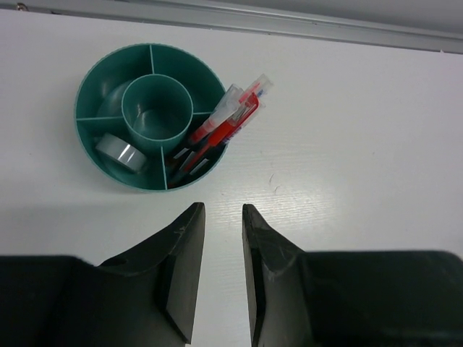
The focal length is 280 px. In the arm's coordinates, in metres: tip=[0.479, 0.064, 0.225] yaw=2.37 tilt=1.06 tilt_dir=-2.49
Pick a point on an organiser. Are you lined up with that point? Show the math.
Organiser: pixel (147, 95)
Where the gripper would land if lowered vertically: (184, 216)
Gap right in the picture ≈ -0.049 m
Gap up in the picture ≈ 0.123 m
Picture right, in the arm's axes = (cos(yaw), sin(yaw)) = (cos(2.37), sin(2.37)) = (-0.717, 0.697)
Picture up, in the arm's axes = (-sin(yaw), cos(yaw)) = (-0.697, -0.717)
Move = gap right × picture right + gap up × picture up = -0.049 × (-0.717, 0.697) + 0.123 × (-0.697, -0.717) = (-0.051, -0.122) m
Goal = tip + move = (0.479, 0.064) + (-0.051, -0.122) = (0.428, -0.058) m
Length of the move = √((-0.051)² + (-0.122)²) = 0.132 m
Lined up (within 0.02 m)? 0.132 ≥ 0.02, so no
